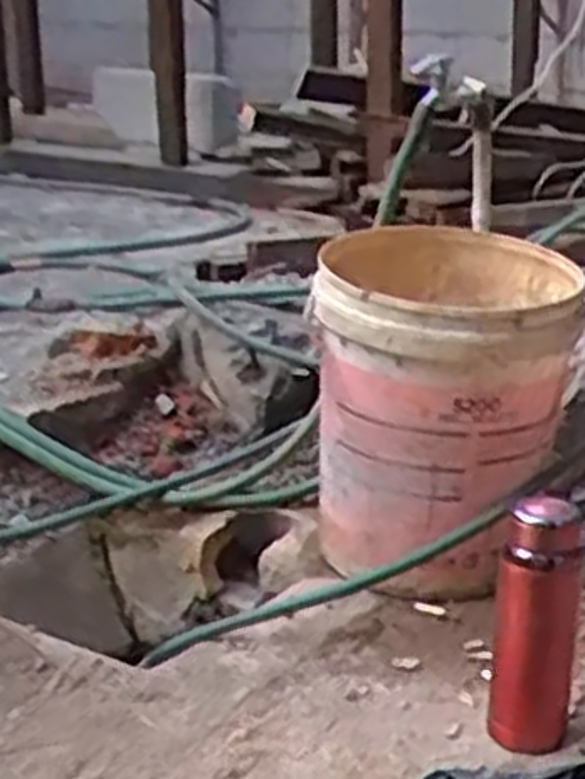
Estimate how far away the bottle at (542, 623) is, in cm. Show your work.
Edge pixels: (545, 494), (520, 753)
Actual size ≈ 24.3 cm
Size in pixels = √((545 − 520)² + (753 − 494)²) = 260 px
Focal length ≈ 1200 px
Distance from the camera = focal length × actual size ÷ size in pixels = 1200 × 24.3 ÷ 260 = 112.2 cm
